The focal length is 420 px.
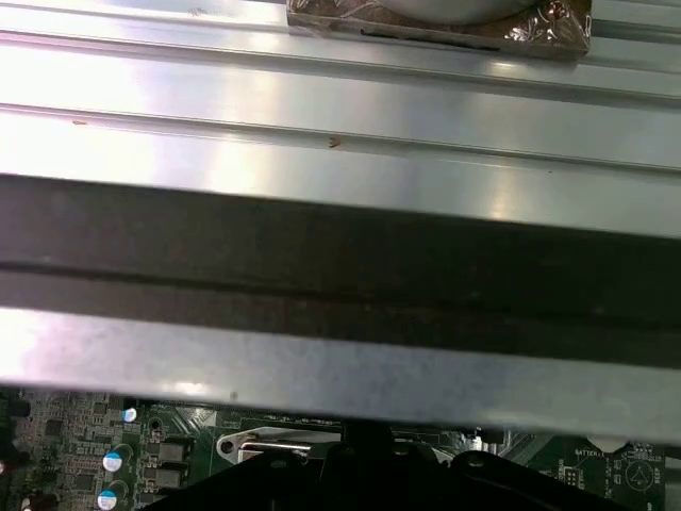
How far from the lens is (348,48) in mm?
224

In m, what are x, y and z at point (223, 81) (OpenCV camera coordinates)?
(-0.060, -0.094, 0.221)

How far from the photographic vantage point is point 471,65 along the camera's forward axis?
0.738 feet

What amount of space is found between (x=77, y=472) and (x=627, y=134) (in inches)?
12.23

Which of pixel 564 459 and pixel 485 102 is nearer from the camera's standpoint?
pixel 564 459

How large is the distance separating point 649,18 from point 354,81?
16.6cm

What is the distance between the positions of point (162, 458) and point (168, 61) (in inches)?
7.61

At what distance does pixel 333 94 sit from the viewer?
22.2 centimetres

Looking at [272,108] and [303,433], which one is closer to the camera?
[303,433]

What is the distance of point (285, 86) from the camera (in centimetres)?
22.1

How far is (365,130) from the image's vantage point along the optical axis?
22.1cm

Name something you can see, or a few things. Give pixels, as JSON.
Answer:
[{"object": "case wall", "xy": [341, 267]}]

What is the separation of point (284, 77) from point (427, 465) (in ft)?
0.64

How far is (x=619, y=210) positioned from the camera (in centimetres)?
21.8

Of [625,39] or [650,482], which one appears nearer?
[650,482]

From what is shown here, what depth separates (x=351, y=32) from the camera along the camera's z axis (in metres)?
0.22

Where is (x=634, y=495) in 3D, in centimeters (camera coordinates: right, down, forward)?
(12.8, 10.2, 18.0)

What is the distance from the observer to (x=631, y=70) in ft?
0.74
